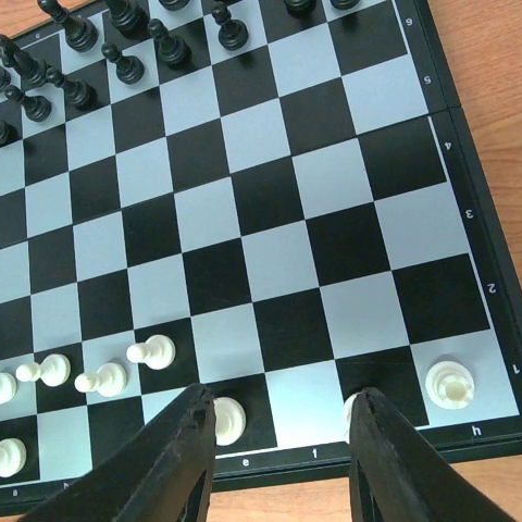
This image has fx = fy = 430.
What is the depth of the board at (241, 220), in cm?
20.9
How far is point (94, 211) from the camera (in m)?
0.229
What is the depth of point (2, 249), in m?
0.244
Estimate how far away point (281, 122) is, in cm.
20.7
